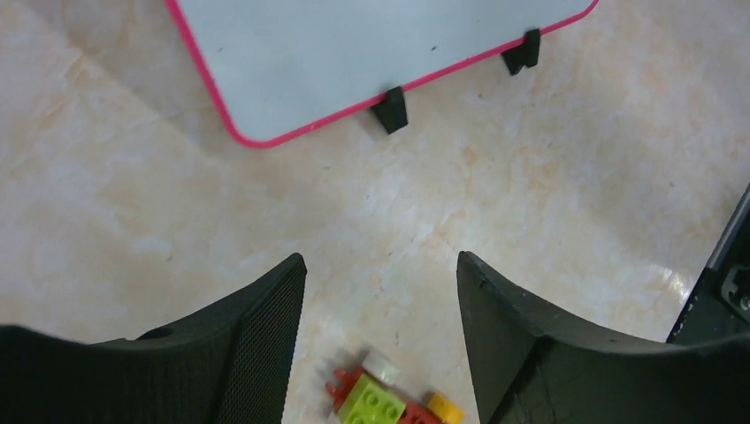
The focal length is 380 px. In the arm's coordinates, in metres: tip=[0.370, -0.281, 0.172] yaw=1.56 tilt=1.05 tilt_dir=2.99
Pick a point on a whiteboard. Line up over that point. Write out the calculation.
Whiteboard: pixel (301, 59)
Where the gripper would land: (332, 267)
Error right in the picture ≈ -0.032 m
Error up in the picture ≈ 0.129 m
Picture right, in the arm's axes = (cos(yaw), sin(yaw)) = (cos(1.56), sin(1.56)) = (0.011, 1.000)
Picture up, in the arm's axes = (-sin(yaw), cos(yaw)) = (-1.000, 0.011)
Move = error right × picture right + error up × picture up = -0.032 × (0.011, 1.000) + 0.129 × (-1.000, 0.011) = (-0.129, -0.031) m
New position = tip + move = (0.370, -0.281) + (-0.129, -0.031) = (0.241, -0.312) m
Length of the move = √((-0.129)² + (-0.031)²) = 0.133 m
Already lined up (within 0.02 m)? 0.133 ≥ 0.02, so no
